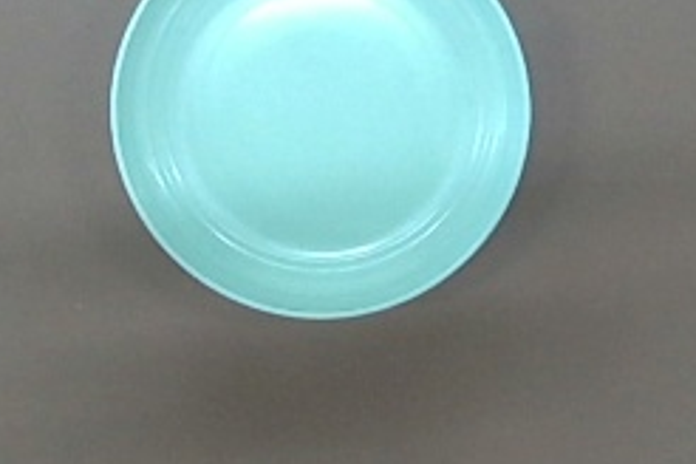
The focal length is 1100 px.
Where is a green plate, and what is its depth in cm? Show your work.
Location: (321, 111)
Opposite edges: (108, 111), (530, 111)
Size in pixels = 530 - 108 = 422 px
Real size ≈ 19.9 cm
Depth = focal length · real size / size in pixels = 1100 · 19.9 / 422 = 51.9 cm
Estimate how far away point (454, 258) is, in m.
0.528
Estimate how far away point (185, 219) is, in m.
0.531
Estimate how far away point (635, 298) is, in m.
0.554
